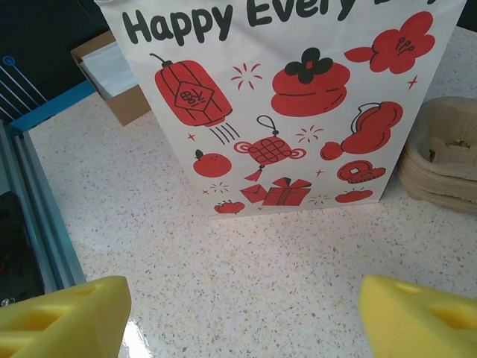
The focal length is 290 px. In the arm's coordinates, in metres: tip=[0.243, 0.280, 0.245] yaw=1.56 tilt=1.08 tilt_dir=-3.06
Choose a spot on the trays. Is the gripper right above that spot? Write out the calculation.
Trays: at (440, 156)
Where the gripper would land: (281, 354)
Error right in the image ~ 0.187 m
Error up in the image ~ 0.177 m
Image right, in the arm's axes = (cos(yaw), sin(yaw)) = (cos(1.56), sin(1.56)) = (0.011, 1.000)
Image up, in the arm's axes = (-sin(yaw), cos(yaw)) = (-1.000, 0.011)
Move = error right * image right + error up * image up = 0.187 * (0.011, 1.000) + 0.177 * (-1.000, 0.011) = (-0.175, 0.189) m
Goal = tip + move = (0.243, 0.280) + (-0.175, 0.189) = (0.068, 0.469) m
Length of the move = sqrt((-0.175)**2 + 0.189**2) = 0.258 m
Lined up (within 0.02 m)? 0.258 >= 0.02, so no
